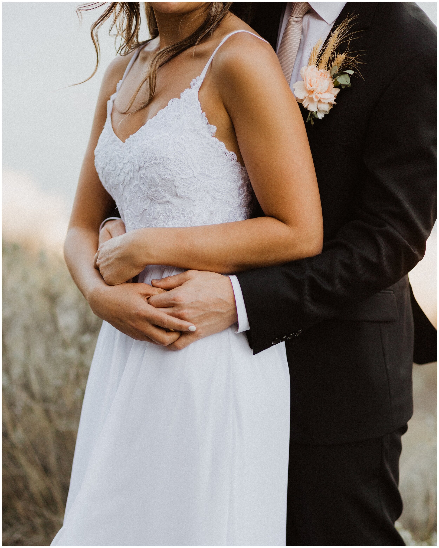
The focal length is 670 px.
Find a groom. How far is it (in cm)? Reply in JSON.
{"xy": [348, 270], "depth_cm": 98.9}
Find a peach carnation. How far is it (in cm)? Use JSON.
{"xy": [315, 90], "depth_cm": 100.8}
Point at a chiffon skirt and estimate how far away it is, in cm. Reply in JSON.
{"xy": [181, 444], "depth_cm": 96.0}
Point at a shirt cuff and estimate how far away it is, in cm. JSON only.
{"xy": [239, 306], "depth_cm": 98.3}
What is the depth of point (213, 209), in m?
1.016
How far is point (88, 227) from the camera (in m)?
1.223
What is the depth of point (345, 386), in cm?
108.0
